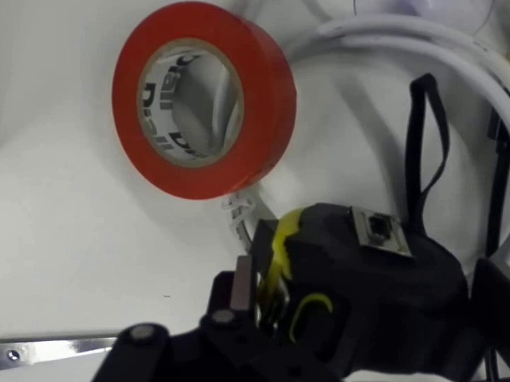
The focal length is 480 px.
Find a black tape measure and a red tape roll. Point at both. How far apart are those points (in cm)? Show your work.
Black tape measure: pixel (369, 283), depth ≈ 14.4 cm
Red tape roll: pixel (272, 110), depth ≈ 15.4 cm
Gap in the image plane ≈ 6.2 cm
Depth gap = 15.4 − 14.4 = 1.0 cm
Straight-line distance = √(gap in the image plane² + depth gap²) = √(6.2² + 1.0²) = 6.3 cm
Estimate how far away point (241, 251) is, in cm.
20.8
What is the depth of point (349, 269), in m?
0.14
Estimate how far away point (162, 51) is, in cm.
16.1
